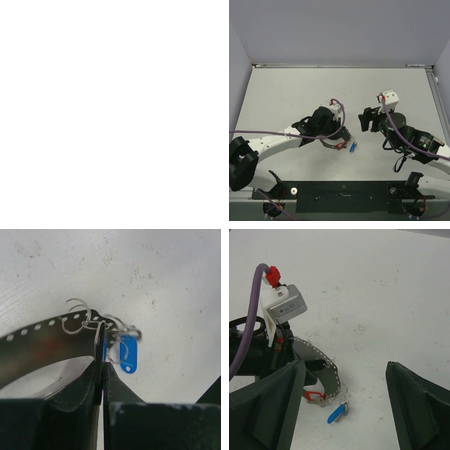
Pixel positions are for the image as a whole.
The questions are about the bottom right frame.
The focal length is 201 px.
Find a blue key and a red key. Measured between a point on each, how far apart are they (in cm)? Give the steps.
Blue key: pixel (335, 414), depth ≈ 39.2 cm
Red key: pixel (313, 395), depth ≈ 39.5 cm
Offset across the image ≈ 5.7 cm
Depth offset = 39.5 − 39.2 = 0.3 cm
Distance = √(offset across the image² + depth offset²) = √(5.7² + 0.3²) = 5.7 cm
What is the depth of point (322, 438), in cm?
39.3
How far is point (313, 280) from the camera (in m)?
0.563
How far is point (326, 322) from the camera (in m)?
0.501
